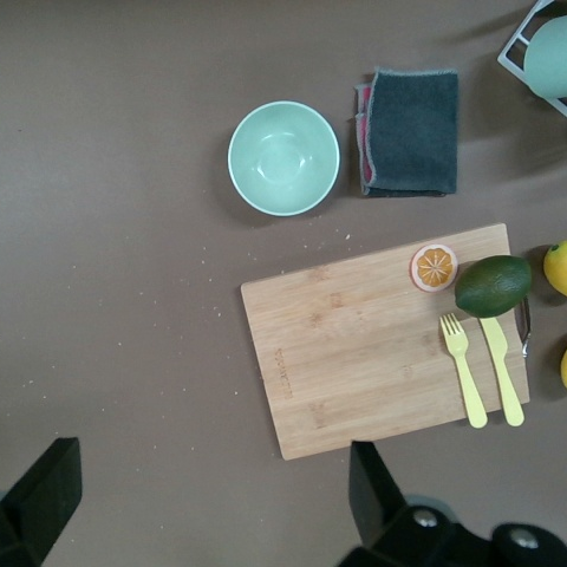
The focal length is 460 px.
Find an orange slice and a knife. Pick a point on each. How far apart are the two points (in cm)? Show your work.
Orange slice: at (434, 265), depth: about 54.8 cm
Knife: at (491, 330), depth: about 56.3 cm
Difference in the image plane: about 11.2 cm
Depth difference = 56.3 - 54.8 = 1.5 cm
Straight-line distance = sqrt(difference in the image plane^2 + depth difference^2) = sqrt(11.2^2 + 1.5^2) = 11.3 cm
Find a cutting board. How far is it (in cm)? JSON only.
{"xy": [356, 360], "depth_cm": 57.1}
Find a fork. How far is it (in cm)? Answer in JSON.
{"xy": [455, 336], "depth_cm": 55.7}
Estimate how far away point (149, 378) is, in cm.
58.5
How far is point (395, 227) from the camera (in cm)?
55.7
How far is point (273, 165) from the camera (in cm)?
53.1
